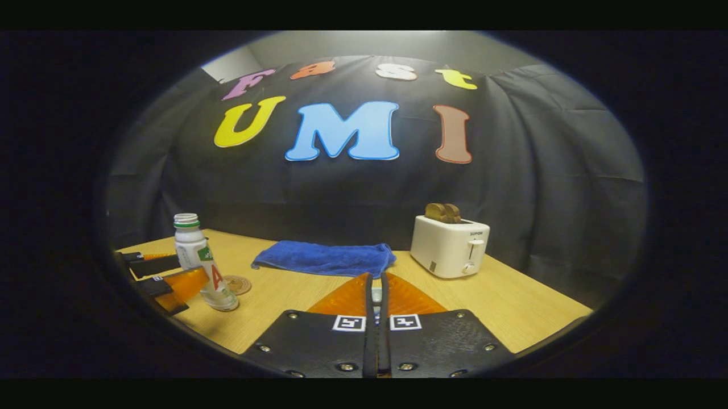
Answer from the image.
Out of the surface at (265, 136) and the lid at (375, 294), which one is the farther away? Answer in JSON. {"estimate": "surface at (265, 136)"}
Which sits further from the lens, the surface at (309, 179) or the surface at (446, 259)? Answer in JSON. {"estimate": "surface at (309, 179)"}
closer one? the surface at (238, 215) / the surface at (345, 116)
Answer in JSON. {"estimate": "surface at (345, 116)"}
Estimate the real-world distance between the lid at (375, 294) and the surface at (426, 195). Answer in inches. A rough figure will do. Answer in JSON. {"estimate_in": 20}
